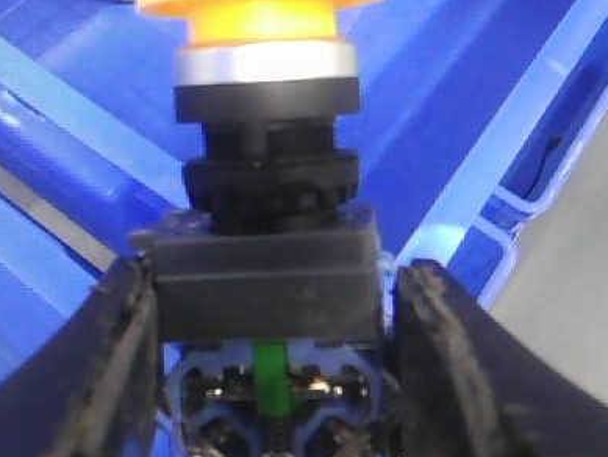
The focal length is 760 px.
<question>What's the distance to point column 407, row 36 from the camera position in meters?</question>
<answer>0.526 metres</answer>
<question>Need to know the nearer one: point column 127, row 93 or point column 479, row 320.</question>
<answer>Point column 479, row 320</answer>
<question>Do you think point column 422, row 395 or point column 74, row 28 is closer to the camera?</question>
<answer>Point column 422, row 395</answer>
